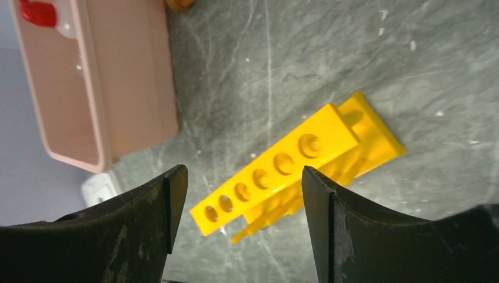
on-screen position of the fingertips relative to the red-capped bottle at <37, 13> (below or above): below
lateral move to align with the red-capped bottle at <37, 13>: 30.4 cm left
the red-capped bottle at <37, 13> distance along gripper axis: 28.7 cm
